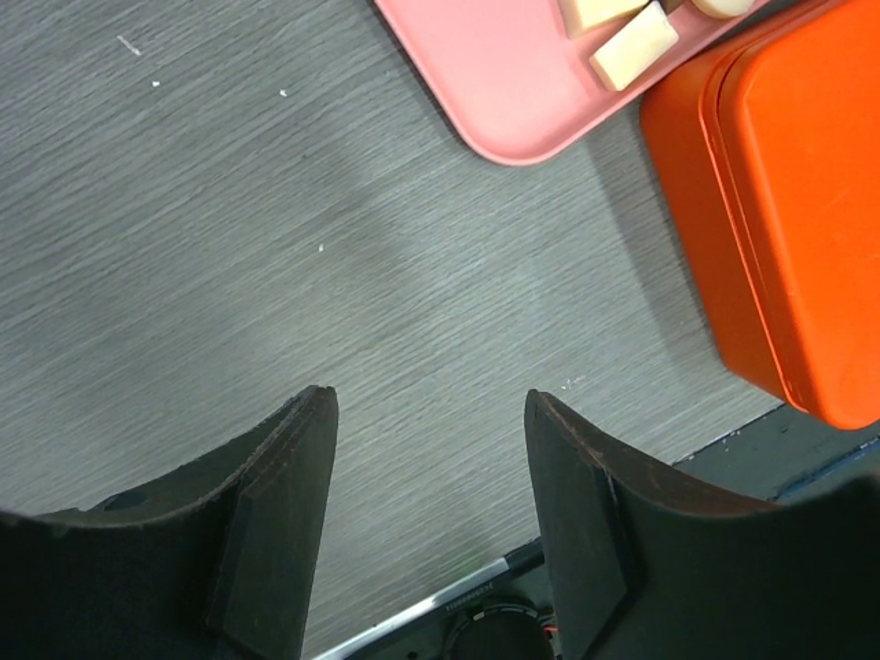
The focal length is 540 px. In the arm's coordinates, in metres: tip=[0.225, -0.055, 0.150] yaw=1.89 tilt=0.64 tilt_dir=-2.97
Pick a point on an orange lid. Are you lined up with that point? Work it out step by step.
Orange lid: at (799, 103)
Where the gripper would land if lowered straight down: (403, 305)
Gap right in the picture ≈ 0.150 m
Gap up in the picture ≈ 0.091 m
Picture right, in the arm's axes = (cos(yaw), sin(yaw)) = (cos(1.89), sin(1.89)) = (-0.314, 0.949)
Picture up, in the arm's axes = (-sin(yaw), cos(yaw)) = (-0.949, -0.314)
Move = gap right × picture right + gap up × picture up = 0.150 × (-0.314, 0.949) + 0.091 × (-0.949, -0.314) = (-0.133, 0.114) m
Goal = tip + move = (0.225, -0.055) + (-0.133, 0.114) = (0.092, 0.059) m
Length of the move = √((-0.133)² + 0.114²) = 0.175 m
Lined up (within 0.02 m)? 0.175 ≥ 0.02, so no
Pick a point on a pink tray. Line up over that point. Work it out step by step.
Pink tray: at (517, 88)
Where the gripper would land if lowered straight down: (403, 305)
Gap right in the picture ≈ 0.056 m
Gap up in the picture ≈ 0.105 m
Picture right, in the arm's axes = (cos(yaw), sin(yaw)) = (cos(1.89), sin(1.89)) = (-0.314, 0.949)
Picture up, in the arm's axes = (-sin(yaw), cos(yaw)) = (-0.949, -0.314)
Move = gap right × picture right + gap up × picture up = 0.056 × (-0.314, 0.949) + 0.105 × (-0.949, -0.314) = (-0.117, 0.020) m
Goal = tip + move = (0.225, -0.055) + (-0.117, 0.020) = (0.108, -0.035) m
Length of the move = √((-0.117)² + 0.020²) = 0.119 m
Lined up before the move (within 0.02 m)? 0.119 ≥ 0.02, so no
